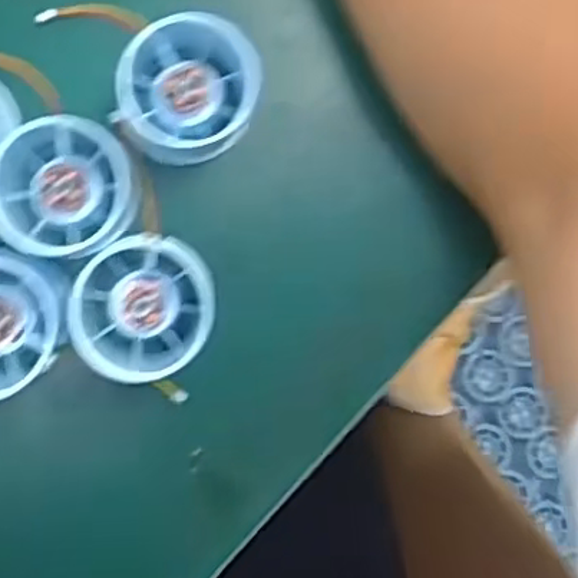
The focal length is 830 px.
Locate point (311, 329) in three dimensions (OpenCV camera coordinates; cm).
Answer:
(1.0, 1.7, 39.3)

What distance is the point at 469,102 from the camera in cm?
31.8

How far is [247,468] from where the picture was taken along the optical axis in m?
0.39

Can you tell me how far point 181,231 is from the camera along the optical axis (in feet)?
1.25

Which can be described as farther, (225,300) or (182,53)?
(225,300)

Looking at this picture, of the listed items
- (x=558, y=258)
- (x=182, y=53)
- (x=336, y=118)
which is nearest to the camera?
(x=558, y=258)

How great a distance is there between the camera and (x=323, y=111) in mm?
378

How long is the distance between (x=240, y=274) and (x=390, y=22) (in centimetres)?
13.5

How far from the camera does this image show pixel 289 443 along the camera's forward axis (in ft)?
1.28

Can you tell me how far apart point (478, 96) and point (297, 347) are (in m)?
0.14

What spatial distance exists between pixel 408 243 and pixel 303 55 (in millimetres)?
99

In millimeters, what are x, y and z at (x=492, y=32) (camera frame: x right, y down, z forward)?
(76, -96, 304)

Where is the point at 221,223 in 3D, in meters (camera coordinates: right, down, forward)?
(-0.031, -0.031, 0.384)

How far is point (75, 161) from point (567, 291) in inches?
7.68

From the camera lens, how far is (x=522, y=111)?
1.004 ft

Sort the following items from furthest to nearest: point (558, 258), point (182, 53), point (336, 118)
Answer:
point (336, 118) → point (182, 53) → point (558, 258)

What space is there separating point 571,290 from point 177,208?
0.17 metres

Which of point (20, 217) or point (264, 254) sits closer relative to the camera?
point (20, 217)

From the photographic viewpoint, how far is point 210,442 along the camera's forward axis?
1.275ft

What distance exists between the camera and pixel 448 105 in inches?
12.80

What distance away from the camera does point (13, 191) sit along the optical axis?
1.090 feet

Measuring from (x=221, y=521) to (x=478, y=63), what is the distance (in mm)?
225
